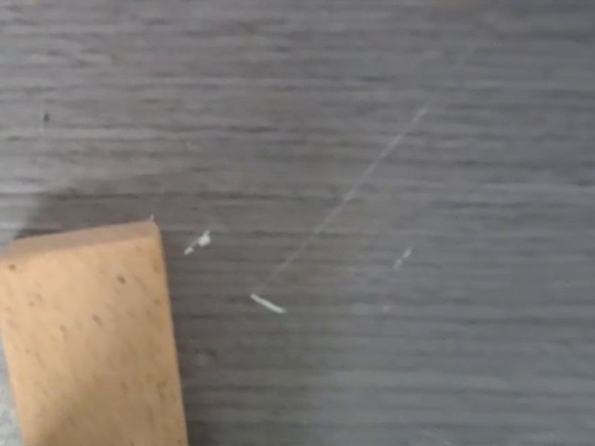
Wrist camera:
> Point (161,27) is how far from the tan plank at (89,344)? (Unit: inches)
Roughly 2.1 in in a straight line.
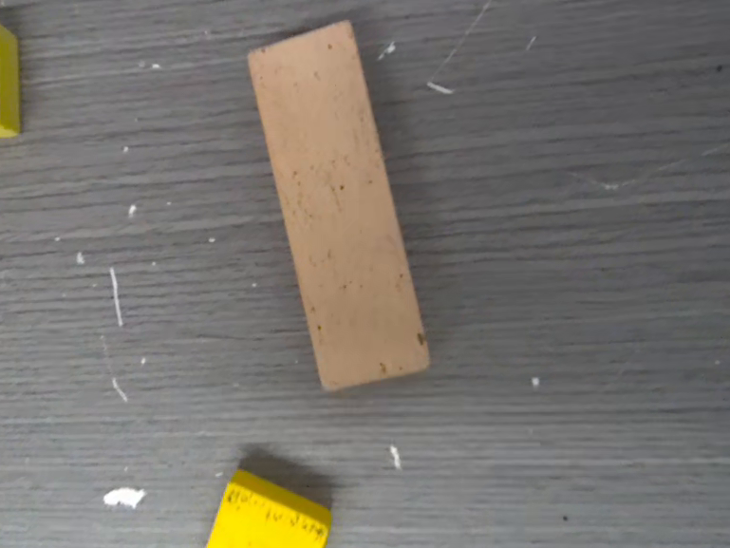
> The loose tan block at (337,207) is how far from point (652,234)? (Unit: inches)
Roughly 3.3 in in a straight line.
